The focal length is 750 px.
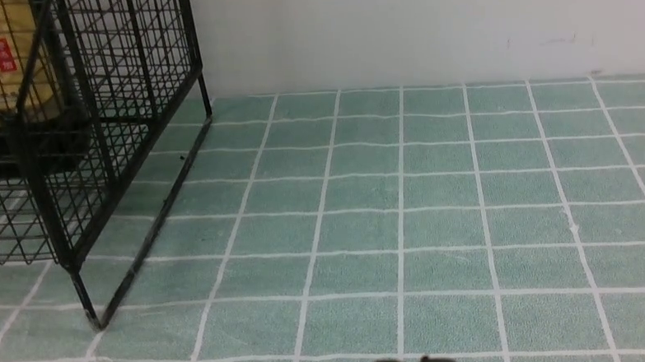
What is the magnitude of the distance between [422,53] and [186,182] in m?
0.204

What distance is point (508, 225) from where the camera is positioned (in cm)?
40.9

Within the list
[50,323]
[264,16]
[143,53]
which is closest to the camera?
[50,323]

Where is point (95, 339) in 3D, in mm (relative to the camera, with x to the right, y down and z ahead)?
(-110, 77, 371)

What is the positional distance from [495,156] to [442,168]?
3.6 centimetres

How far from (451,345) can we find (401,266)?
0.063m

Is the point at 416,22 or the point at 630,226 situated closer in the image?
the point at 630,226

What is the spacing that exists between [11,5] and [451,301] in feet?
0.856

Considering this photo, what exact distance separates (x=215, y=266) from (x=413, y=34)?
0.249 metres

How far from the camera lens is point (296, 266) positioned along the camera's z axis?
400 millimetres

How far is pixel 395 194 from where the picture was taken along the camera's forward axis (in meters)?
0.450

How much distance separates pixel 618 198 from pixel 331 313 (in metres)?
0.183

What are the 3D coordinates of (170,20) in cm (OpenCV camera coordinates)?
(-10.4, -11.1, 53.7)

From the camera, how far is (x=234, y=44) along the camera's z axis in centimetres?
57.8

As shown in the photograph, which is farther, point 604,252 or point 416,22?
point 416,22

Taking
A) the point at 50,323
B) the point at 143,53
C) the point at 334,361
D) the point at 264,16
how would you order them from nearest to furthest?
1. the point at 334,361
2. the point at 50,323
3. the point at 143,53
4. the point at 264,16

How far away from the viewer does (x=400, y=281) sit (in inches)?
14.96

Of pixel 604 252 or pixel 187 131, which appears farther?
pixel 187 131

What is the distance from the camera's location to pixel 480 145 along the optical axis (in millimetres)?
489

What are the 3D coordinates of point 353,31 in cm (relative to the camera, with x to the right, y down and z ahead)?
(2.4, -11.1, 56.2)

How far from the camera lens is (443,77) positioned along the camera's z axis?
0.576m

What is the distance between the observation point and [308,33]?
566 mm

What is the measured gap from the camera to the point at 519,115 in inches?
20.39
